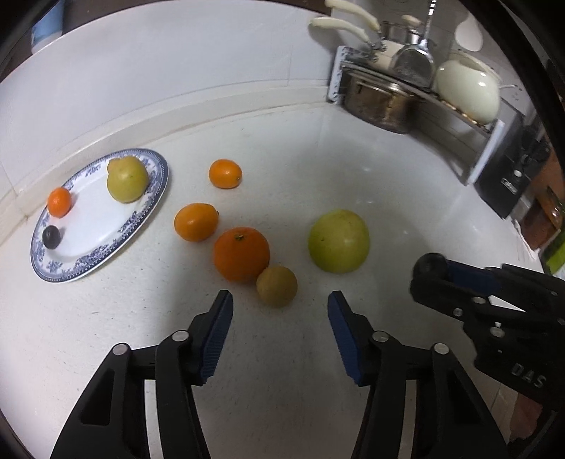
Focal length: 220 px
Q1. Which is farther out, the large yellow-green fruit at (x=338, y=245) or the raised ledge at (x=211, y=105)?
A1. The raised ledge.

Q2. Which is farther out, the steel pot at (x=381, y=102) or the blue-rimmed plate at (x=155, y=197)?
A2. The steel pot.

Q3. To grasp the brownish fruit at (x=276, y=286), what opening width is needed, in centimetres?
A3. 2.7 cm.

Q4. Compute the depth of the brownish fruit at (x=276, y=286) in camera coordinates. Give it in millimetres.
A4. 134 mm.

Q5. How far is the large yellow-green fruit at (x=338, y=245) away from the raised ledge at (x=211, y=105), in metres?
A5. 0.338 m.

